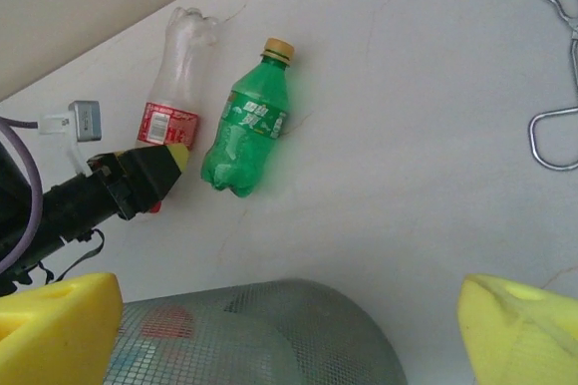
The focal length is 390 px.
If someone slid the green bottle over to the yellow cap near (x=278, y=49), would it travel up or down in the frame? up
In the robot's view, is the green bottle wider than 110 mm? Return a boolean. False
